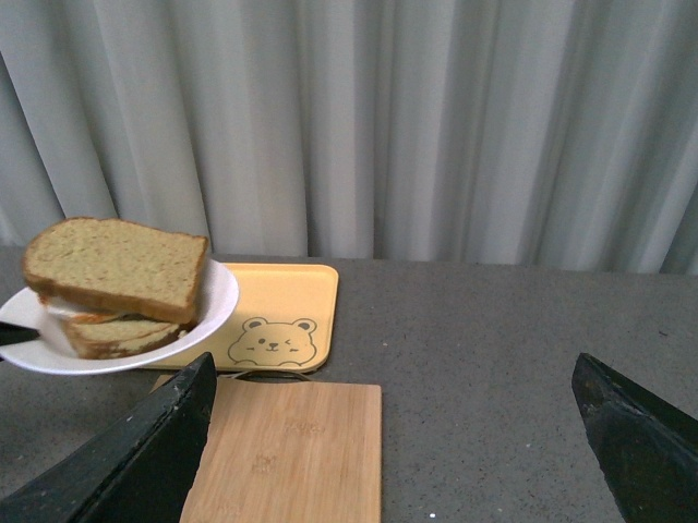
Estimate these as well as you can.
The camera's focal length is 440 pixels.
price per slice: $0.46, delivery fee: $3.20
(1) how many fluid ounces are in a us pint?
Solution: there are 16 us fluid ounces in a us pint.
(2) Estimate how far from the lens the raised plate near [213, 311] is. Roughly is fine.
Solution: 16 inches.
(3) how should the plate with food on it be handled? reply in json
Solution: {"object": "white plate with a sandwich", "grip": "hold firmly by the rim", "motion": "move slowly and keep it level", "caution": "don't tip it or the bread may slide off"}
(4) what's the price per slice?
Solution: $0.46 per slice
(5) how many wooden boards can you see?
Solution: there is one wooden board.
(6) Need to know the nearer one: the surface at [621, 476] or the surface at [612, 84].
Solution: The surface at [621, 476].
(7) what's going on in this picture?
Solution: a sandwich on a white plate is over a dark speckled surface, near a yellow tray with a bear face and a wooden board, with grey curtains behind.
